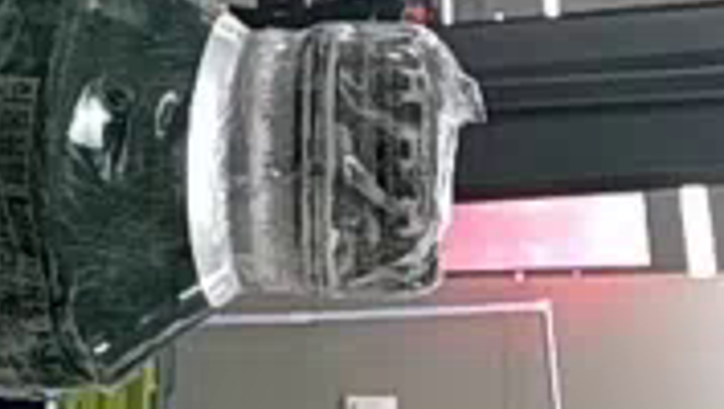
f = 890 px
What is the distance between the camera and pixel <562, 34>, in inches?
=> 64.5 inches
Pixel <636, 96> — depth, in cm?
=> 158.0 centimetres
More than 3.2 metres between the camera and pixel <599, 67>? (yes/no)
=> No
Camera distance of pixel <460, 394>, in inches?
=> 88.8 inches
